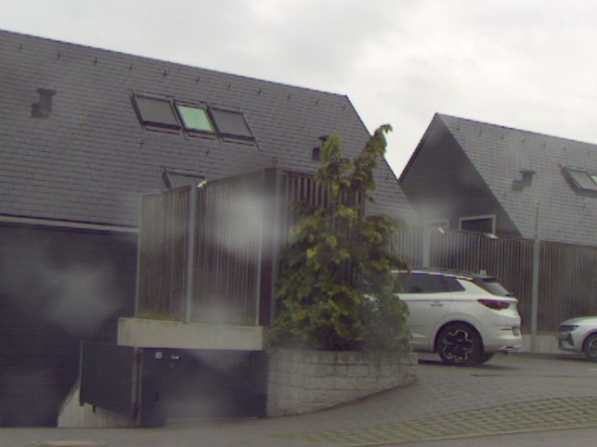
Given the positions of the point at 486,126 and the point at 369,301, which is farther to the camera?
the point at 486,126

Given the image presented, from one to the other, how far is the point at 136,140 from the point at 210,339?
15361 mm

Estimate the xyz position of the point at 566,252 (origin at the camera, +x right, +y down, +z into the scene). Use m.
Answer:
(6.74, 0.74, 23.94)

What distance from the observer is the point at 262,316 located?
13288mm

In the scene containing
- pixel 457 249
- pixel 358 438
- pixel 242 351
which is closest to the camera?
pixel 358 438

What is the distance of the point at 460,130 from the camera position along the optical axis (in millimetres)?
39847

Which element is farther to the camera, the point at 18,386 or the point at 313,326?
the point at 313,326

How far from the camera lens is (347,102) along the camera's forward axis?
1449 inches

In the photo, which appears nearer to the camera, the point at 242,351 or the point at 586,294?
the point at 242,351

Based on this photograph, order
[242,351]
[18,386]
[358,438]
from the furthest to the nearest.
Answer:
[242,351]
[358,438]
[18,386]

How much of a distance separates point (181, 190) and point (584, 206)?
27.7 m

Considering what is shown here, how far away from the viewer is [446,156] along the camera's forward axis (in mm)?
38993

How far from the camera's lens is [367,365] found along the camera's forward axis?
12779 mm

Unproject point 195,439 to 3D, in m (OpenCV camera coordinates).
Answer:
(-0.96, 1.92, 8.33)

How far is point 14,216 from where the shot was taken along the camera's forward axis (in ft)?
76.9

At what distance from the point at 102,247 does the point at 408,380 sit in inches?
550

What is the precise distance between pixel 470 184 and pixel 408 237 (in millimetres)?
17554

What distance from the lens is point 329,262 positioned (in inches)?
551

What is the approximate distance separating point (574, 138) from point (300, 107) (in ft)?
53.7

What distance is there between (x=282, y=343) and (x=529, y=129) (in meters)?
32.6

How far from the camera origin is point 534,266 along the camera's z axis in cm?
2319

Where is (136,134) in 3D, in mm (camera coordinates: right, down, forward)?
(-5143, -2687, 28636)

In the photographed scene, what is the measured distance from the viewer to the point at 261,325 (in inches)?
515
